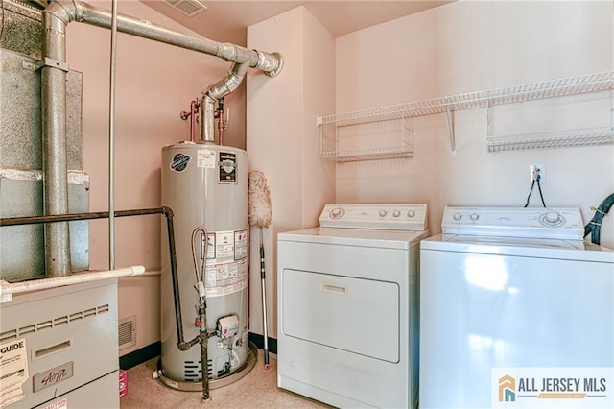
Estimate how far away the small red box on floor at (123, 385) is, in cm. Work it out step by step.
Opposite edges: (122, 369), (123, 396)
True span ~ 14.6 cm
Span in pixels = sqrt((123 - 122)**2 + (396 - 369)**2) = 27 px
Focal length ~ 310 px
Depth = focal length * true span / span in pixels = 310 * 14.6 / 27 = 167.6 cm
